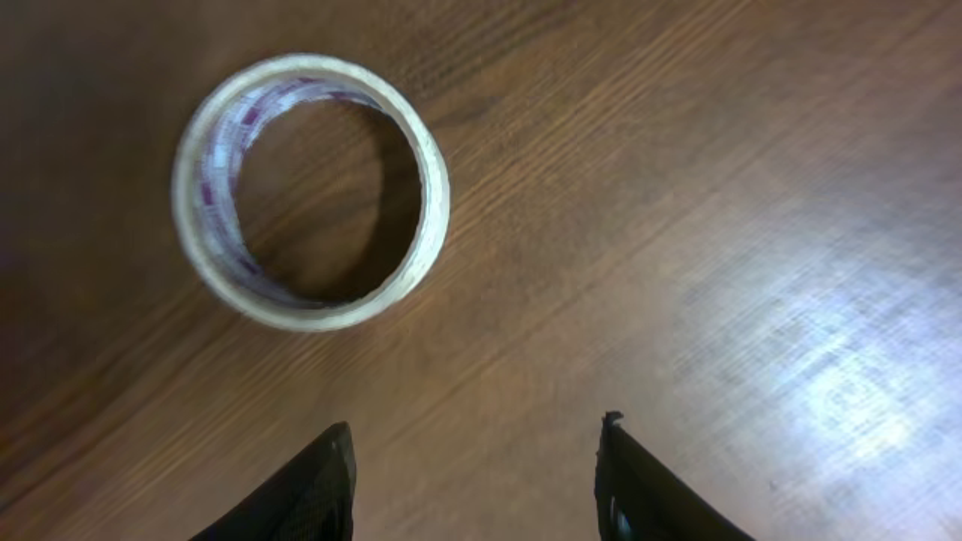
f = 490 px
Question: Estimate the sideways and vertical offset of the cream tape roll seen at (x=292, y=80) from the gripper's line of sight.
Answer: The planar move that aligns the end effector with the cream tape roll seen at (x=292, y=80) is 0.062 m to the left and 0.061 m up.

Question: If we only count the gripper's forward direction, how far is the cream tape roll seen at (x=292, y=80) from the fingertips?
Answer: The forward offset of the cream tape roll seen at (x=292, y=80) from the gripper's fingertips along the approach axis is 0.101 m.

